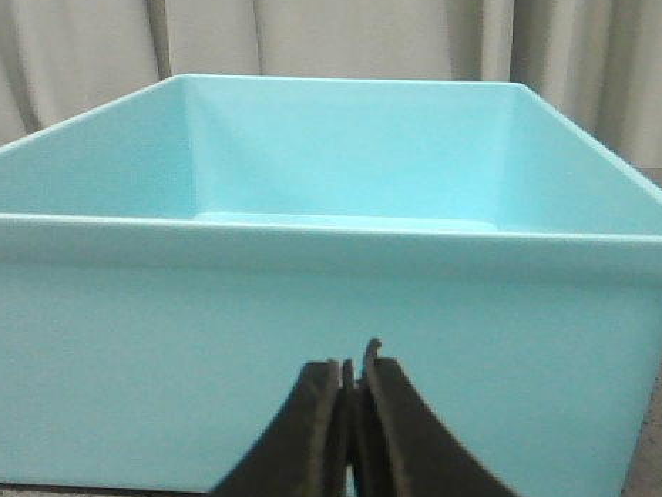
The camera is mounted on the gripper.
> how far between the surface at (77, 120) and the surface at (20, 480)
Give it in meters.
about 0.160 m
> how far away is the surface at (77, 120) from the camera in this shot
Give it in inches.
about 12.7 in
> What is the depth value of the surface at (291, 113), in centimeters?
about 48.9 cm
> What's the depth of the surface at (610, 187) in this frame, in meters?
about 0.262 m
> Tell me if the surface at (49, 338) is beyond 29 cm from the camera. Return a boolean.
false
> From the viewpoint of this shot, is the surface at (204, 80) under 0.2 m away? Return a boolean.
false
